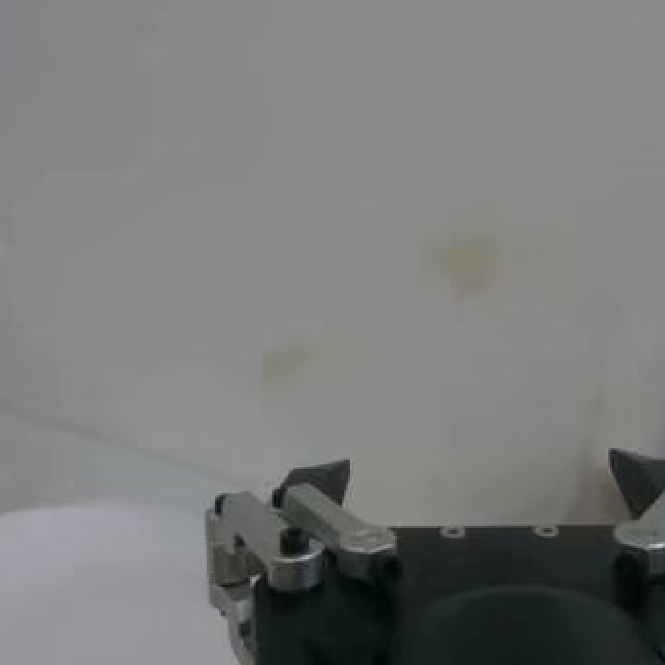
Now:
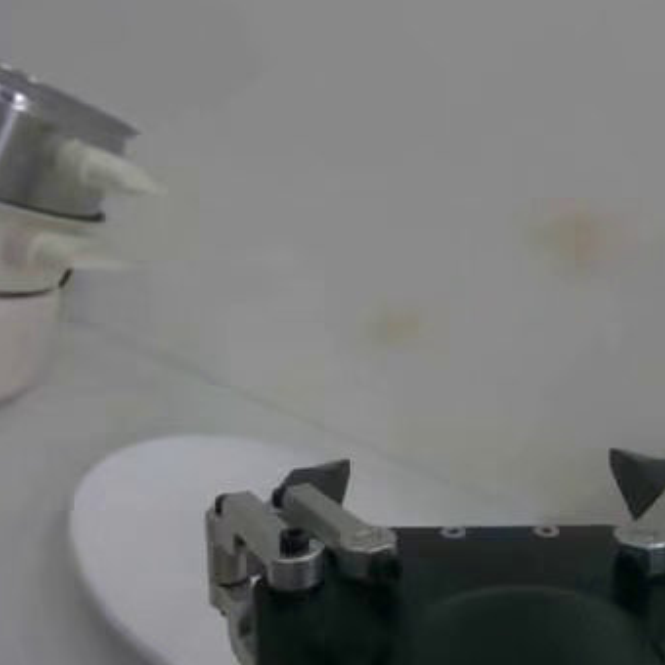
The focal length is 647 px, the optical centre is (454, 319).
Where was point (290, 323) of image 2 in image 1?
[175, 369]
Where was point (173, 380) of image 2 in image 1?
[46, 441]
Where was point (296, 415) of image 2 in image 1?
[188, 464]
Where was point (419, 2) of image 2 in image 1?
[285, 33]
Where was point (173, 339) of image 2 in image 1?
[48, 396]
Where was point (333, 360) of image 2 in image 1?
[224, 403]
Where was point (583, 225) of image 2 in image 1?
[471, 247]
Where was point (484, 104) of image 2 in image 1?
[360, 132]
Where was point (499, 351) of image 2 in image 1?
[396, 379]
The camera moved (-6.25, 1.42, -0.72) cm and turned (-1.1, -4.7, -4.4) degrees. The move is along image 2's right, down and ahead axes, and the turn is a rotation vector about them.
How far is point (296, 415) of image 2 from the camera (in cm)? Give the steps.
In image 1: (188, 464)
Lens distortion: small
With the camera's turn undone = (188, 464) rotated by (1.1, 4.7, 4.4) degrees = (240, 429)
Parallax in x = 240 - 296 = -56 px
Pixels from centre = 240 - 454 = -214 px
Depth = (focal length × move right - pixels from centre × move ahead) / parallax = (647 × (-6.25) - (-214) × (-0.72)) / (-56) = (-4043.75 - 154.08) / (-56) = -4197.83 / (-56) = 75.0 cm
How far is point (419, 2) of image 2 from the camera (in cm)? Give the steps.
In image 1: (285, 33)
Lens distortion: small
With the camera's turn undone = (285, 33) rotated by (1.1, 4.7, 4.4) degrees = (362, 13)
Parallax in x = 362 - 419 = -57 px
Pixels from centre = 362 - 454 = -92 px
Depth = (focal length × move right - pixels from centre × move ahead) / parallax = (647 × (-6.25) - (-92) × (-0.72)) / (-57) = (-4043.75 - 66.24) / (-57) = -4109.99 / (-57) = 72.1 cm
